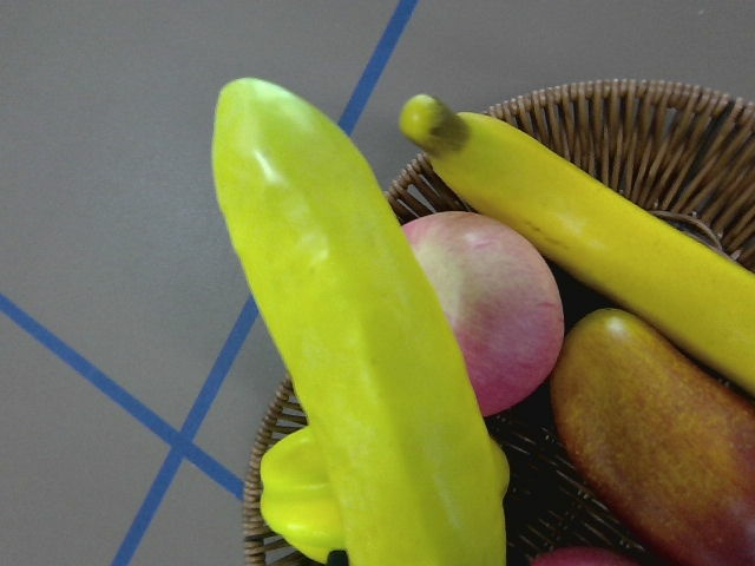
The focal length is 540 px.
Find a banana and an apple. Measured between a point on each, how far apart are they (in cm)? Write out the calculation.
Banana: pixel (664, 276), depth ≈ 17.5 cm
Apple: pixel (493, 283), depth ≈ 17.6 cm
Offset across the image ≈ 5.5 cm
Depth offset = 17.6 − 17.5 = 0.1 cm
Distance = √(offset across the image² + depth offset²) = √(5.5² + 0.1²) = 5.5 cm
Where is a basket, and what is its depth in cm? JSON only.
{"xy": [669, 144], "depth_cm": 21.5}
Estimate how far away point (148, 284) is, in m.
0.310
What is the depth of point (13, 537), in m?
0.323
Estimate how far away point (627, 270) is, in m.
0.180
